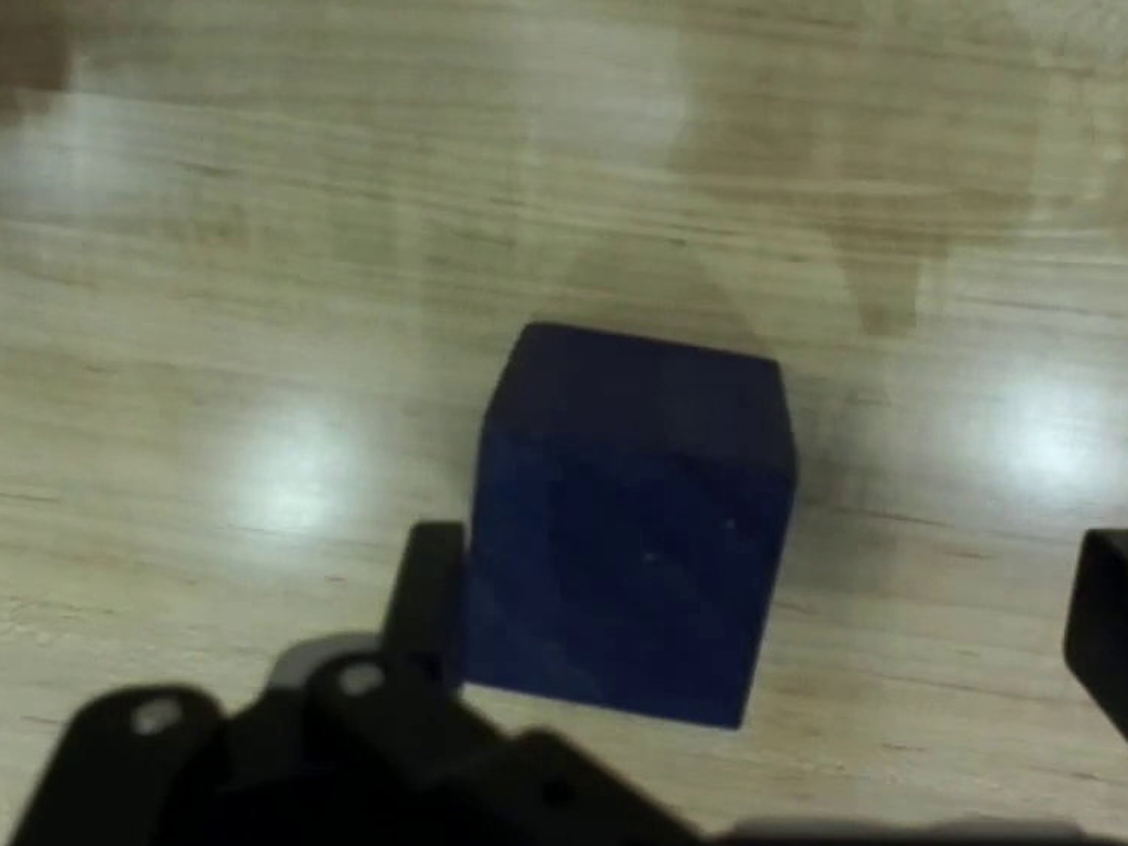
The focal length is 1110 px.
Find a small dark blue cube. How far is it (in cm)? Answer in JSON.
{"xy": [632, 567], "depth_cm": 17.5}
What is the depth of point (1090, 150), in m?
0.190
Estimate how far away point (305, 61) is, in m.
0.201
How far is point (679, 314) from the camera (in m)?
0.211
